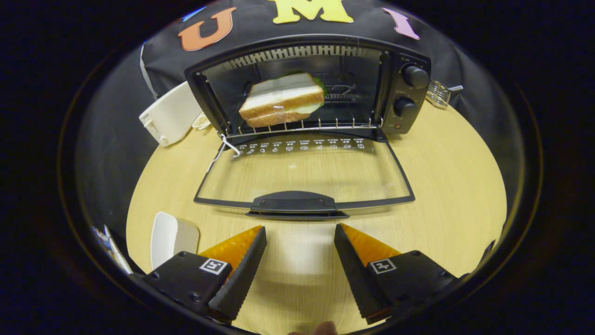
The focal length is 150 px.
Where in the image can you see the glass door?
(304, 174)

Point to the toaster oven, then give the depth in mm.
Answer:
(401,87), 138 mm

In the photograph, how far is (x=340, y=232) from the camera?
12.9 centimetres

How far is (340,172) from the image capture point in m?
0.210

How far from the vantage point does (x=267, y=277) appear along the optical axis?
11.6 centimetres

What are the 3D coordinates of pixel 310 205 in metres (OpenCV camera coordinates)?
(0.009, 0.042, 0.150)

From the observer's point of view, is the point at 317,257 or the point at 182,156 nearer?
the point at 317,257

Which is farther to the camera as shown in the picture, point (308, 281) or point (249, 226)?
point (249, 226)

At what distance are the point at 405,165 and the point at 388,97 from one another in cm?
12.7

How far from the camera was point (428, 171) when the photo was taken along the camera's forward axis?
0.617 feet

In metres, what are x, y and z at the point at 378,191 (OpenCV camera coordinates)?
(0.102, 0.034, 0.179)

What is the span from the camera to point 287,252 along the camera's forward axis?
139mm

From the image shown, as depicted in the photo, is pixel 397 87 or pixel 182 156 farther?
pixel 182 156

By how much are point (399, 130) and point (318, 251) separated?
0.242m

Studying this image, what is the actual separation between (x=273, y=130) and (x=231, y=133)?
0.078 m

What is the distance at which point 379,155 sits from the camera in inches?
8.77

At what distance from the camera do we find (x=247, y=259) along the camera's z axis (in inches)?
3.27

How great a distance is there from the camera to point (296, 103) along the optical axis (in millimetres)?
162

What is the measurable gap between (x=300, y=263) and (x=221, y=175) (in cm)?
20.1
